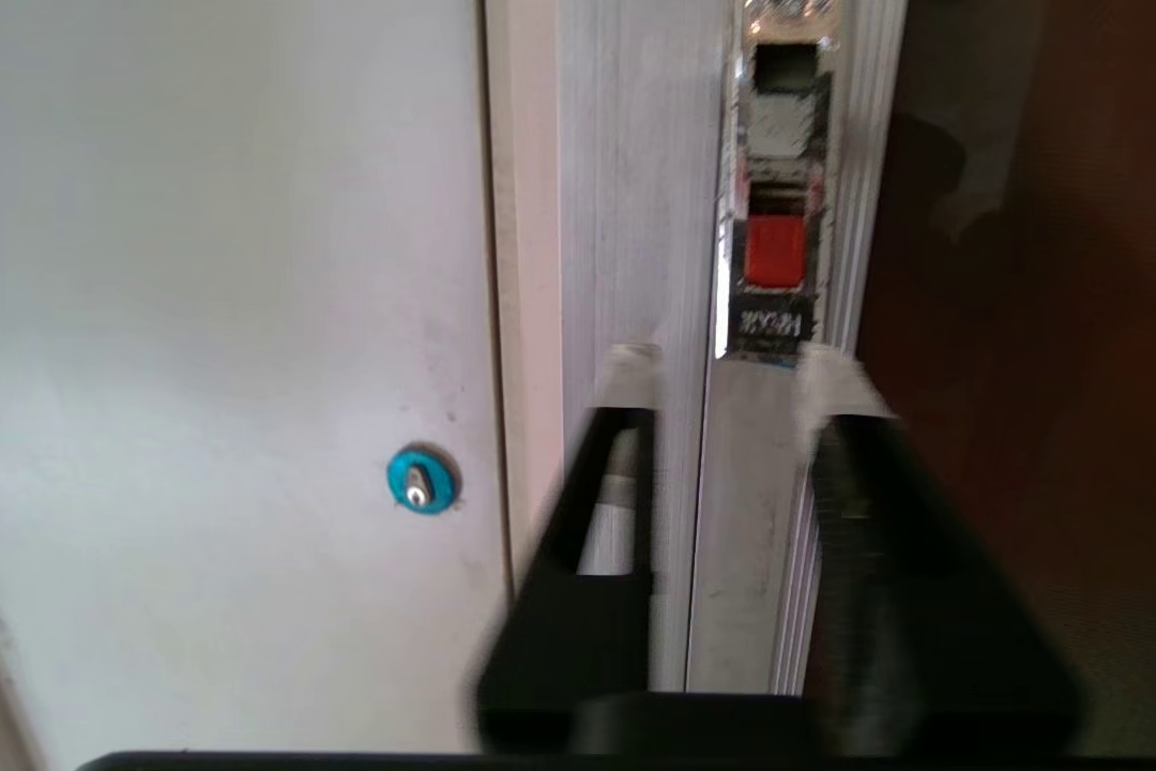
Looking at a see-through print of this image from behind, is the round blue lock to the right or left of the red-marked latch?
Answer: right
When shrinking the frame from the right edge only, which survives the crop longest, the red-marked latch or the round blue lock?
Answer: the round blue lock
